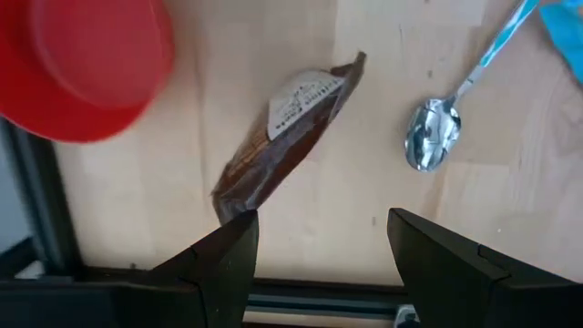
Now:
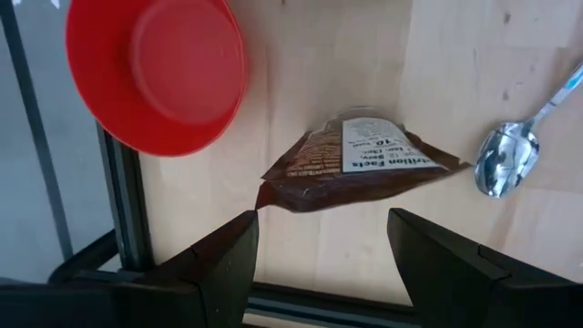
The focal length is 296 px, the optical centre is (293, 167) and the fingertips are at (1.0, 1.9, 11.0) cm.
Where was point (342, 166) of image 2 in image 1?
[268, 135]
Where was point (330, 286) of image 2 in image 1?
[273, 271]
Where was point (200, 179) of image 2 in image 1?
[129, 169]
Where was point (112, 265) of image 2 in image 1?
[30, 272]
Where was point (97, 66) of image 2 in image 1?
out of view
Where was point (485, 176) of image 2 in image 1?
[414, 150]
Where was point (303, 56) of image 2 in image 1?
[230, 31]
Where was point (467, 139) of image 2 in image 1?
[397, 116]
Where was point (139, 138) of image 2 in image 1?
[45, 123]
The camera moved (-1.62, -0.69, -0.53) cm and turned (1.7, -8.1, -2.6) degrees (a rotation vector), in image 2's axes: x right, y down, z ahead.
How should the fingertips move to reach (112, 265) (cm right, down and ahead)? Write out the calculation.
Match in image 1: (30, 272)
Lens distortion: small
With the camera's turn undone = (30, 272) rotated by (-1.7, 8.1, 2.6) degrees = (91, 260)
Shift in x = 91 − 112 = -21 px
Pixels from centre = 91 − 293 = -202 px
Depth = (focal length × move right − pixels from centre × move ahead) ÷ shift = (296 × (-1.62) − (-202) × (-0.53)) ÷ (-21) = (-479.52 − 107.06) ÷ (-21) = -586.58 ÷ (-21) = 27.9 cm
Right of the camera ≈ -17.3 cm
Down from the camera ≈ 9.4 cm
From the fingertips = (right, down, depth) − fingertips = (-17.3, 9.4, 27.9) − (1.0, 1.9, 11.0) = (-18.3, 7.5, 16.9) cm
Between the fingers? no
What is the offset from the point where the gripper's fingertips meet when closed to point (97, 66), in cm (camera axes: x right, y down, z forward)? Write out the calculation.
Match in image 1: out of view, so can't triangulate
Depth by eye ≈ 20.4 cm
Right of the camera ≈ -13.7 cm
Down from the camera ≈ -7.1 cm
From the fingertips = (right, down, depth) − fingertips = (-13.7, -7.1, 20.4) − (1.0, 1.9, 11.0) = (-14.7, -9.0, 9.4) cm
Between the fingers? no
